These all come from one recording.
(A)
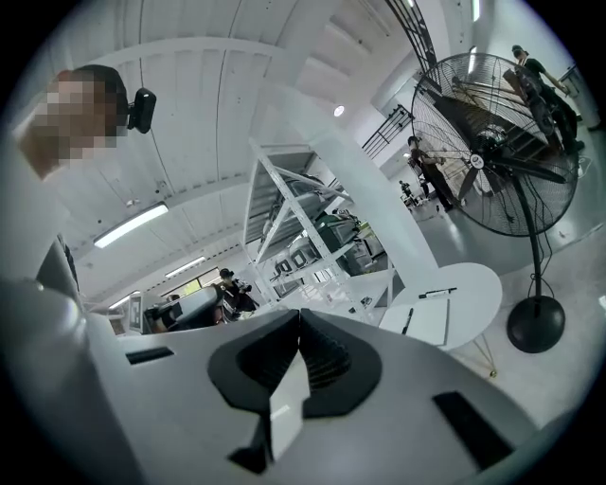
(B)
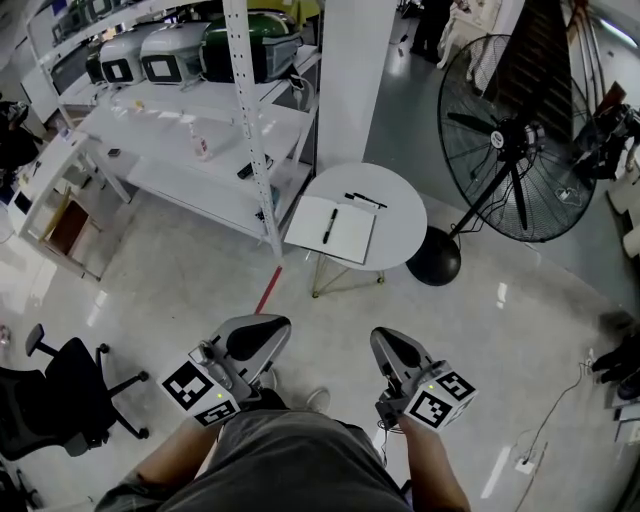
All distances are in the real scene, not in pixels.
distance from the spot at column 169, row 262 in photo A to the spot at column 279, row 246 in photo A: 3.3 m
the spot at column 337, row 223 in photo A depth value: 1.0 m
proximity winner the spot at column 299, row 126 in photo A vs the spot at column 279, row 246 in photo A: the spot at column 299, row 126 in photo A
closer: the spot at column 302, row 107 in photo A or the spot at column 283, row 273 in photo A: the spot at column 302, row 107 in photo A
